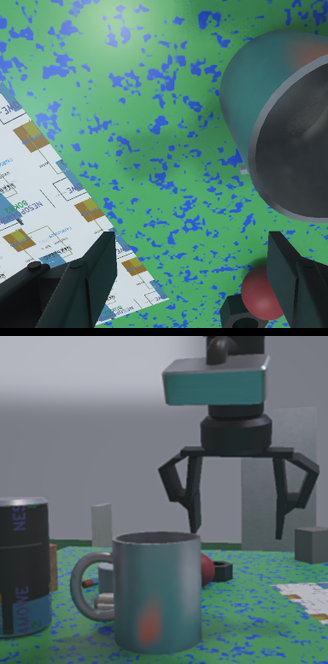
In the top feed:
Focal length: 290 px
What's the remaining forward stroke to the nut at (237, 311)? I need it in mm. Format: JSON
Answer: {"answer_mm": 106}
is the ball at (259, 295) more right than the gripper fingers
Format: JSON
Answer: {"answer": true}
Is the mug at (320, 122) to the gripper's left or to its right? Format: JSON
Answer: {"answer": "right"}
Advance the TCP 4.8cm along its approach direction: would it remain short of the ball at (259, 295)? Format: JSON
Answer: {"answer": true}
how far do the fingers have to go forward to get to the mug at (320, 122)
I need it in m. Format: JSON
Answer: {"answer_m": 0.069}
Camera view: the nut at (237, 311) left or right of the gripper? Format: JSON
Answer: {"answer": "right"}
